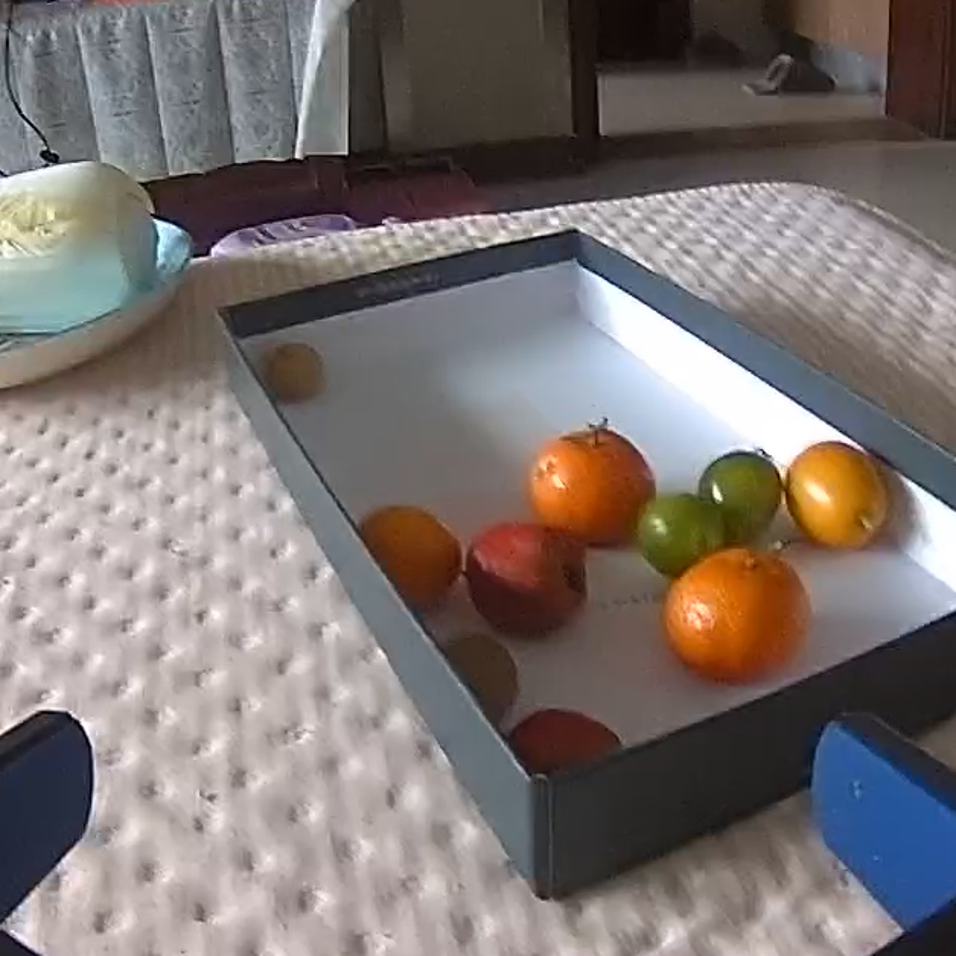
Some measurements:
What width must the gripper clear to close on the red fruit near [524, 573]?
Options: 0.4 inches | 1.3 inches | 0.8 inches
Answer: 1.3 inches
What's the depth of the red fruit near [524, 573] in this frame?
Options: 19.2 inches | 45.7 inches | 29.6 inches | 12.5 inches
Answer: 12.5 inches
